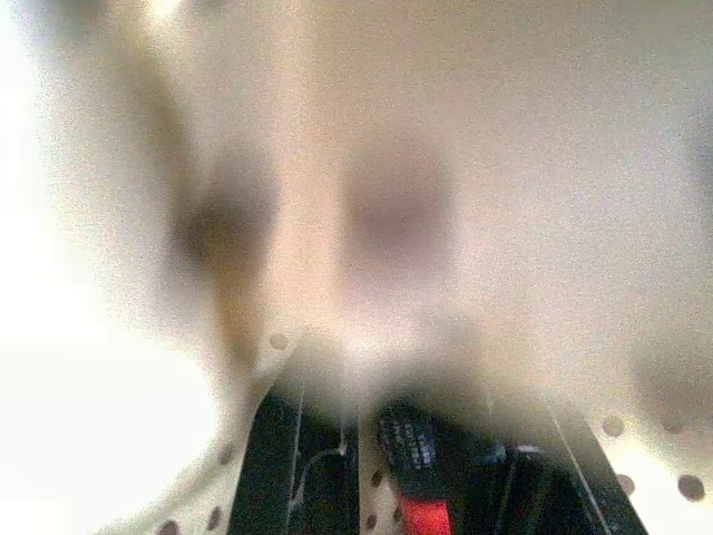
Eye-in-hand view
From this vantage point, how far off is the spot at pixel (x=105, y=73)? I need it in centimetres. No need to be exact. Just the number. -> 7
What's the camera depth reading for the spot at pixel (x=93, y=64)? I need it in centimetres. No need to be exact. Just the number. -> 7
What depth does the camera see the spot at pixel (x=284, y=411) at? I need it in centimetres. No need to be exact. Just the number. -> 6
